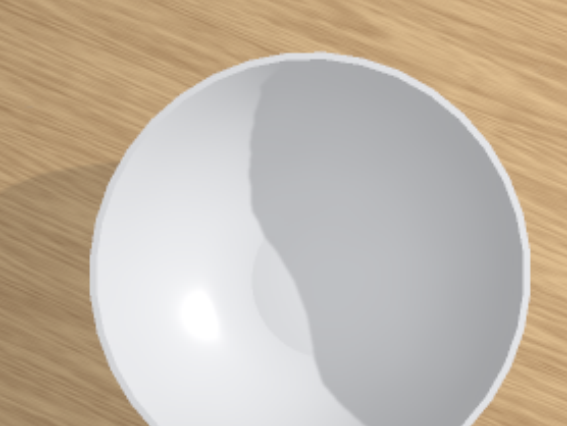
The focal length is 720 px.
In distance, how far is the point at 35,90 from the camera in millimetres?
416

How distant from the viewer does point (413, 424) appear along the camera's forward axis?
1.037 feet

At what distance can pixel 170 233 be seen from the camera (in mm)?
361

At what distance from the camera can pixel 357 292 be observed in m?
0.36

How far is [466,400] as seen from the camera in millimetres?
301

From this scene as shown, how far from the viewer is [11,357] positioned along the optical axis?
15.73 inches

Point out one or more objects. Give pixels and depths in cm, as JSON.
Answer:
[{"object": "bowl", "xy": [311, 274], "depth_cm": 36.8}]

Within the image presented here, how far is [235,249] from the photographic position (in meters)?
0.38

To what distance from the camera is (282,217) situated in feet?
1.23
